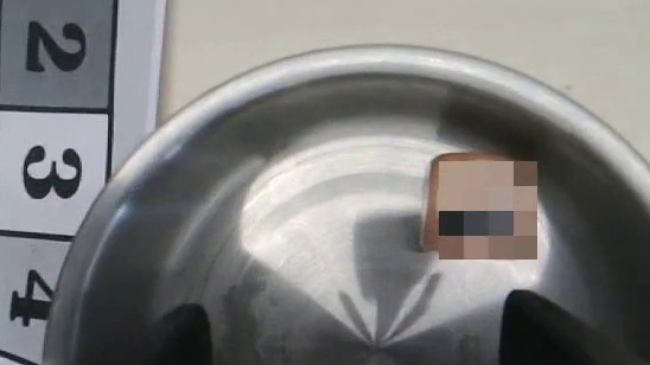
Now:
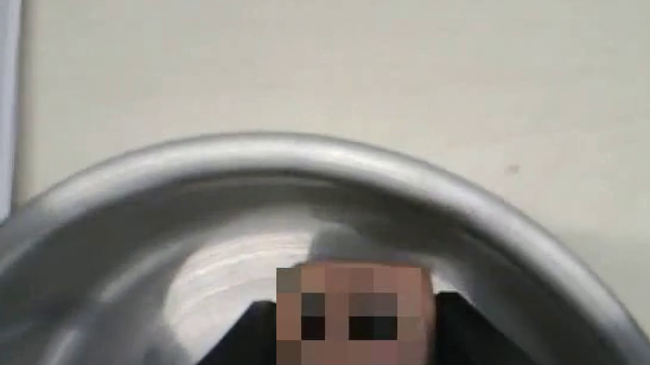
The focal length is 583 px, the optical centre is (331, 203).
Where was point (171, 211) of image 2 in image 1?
[295, 112]
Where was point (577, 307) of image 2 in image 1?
[618, 177]
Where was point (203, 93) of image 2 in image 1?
[310, 23]
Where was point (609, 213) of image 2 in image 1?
[645, 124]
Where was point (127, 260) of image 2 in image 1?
[254, 154]
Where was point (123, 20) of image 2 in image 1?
out of view
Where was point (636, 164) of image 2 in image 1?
out of view
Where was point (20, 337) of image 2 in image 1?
[175, 209]
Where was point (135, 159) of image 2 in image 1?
[278, 65]
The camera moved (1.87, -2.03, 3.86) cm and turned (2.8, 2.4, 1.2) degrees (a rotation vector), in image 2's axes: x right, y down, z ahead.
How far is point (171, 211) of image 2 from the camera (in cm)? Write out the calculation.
In image 1: (295, 112)
Lens distortion: small
Without the rotation = (295, 112) rotated by (-2.8, -2.4, -1.2) degrees = (269, 142)
Disparity in x = 269 - 171 = 98 px
Pixels from centre = 269 - 331 = -62 px
Depth = (focal length * move right - pixels from centre * move ahead) / disparity = (583 * 1.87 - (-62) * 3.86) / 98 = (1090.21 - (-239.32)) / 98 = 1329.53 / 98 = 13.6 cm
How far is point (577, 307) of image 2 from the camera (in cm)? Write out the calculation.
In image 1: (618, 177)
Lens distortion: small
Without the rotation = (618, 177) rotated by (-2.8, -2.4, -1.2) degrees = (588, 200)
Disparity in y = 200 - 307 = -107 px
Pixels from centre = 200 - 203 = -3 px
Depth = (focal length * move down - pixels from centre * move ahead) / disparity = (583 * (-2.03) - (-3) * 3.86) / (-107) = (-1183.49 - (-11.58)) / (-107) = -1171.91 / (-107) = 11.0 cm
